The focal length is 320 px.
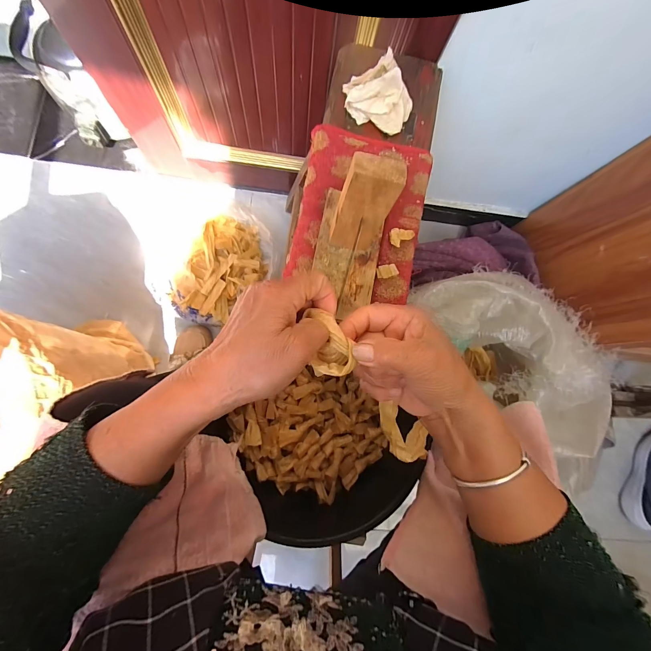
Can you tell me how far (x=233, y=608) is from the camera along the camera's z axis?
8.69 inches

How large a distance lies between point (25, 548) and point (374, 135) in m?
0.496

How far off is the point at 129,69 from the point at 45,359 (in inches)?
18.68

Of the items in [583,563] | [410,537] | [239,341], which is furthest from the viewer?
[410,537]

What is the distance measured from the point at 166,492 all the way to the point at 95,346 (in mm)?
402

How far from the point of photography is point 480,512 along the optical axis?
0.262m

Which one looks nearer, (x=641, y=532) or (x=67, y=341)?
(x=67, y=341)

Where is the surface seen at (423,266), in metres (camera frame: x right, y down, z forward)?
(0.205, -0.122, 0.659)

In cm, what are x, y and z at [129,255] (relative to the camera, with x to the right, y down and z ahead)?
(-48.8, -17.4, 78.7)

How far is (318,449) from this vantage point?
1.692ft

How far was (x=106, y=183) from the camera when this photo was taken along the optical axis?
800 mm

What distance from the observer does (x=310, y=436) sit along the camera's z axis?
50.6 centimetres

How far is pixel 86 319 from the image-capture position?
2.460ft

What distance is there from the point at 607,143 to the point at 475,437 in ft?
2.321

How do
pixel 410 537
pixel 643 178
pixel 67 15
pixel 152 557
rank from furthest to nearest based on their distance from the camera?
pixel 643 178, pixel 67 15, pixel 410 537, pixel 152 557

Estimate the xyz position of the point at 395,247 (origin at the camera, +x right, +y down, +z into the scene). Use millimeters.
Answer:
(83, -93, 379)

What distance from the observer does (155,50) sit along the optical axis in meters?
0.490

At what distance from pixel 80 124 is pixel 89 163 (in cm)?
10.3

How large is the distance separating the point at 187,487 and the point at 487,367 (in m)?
0.604

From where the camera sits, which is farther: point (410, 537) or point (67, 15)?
point (67, 15)

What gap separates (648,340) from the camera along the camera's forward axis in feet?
1.668

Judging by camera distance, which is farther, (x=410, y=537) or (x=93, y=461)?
(x=410, y=537)

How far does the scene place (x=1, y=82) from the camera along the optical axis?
32.34 inches
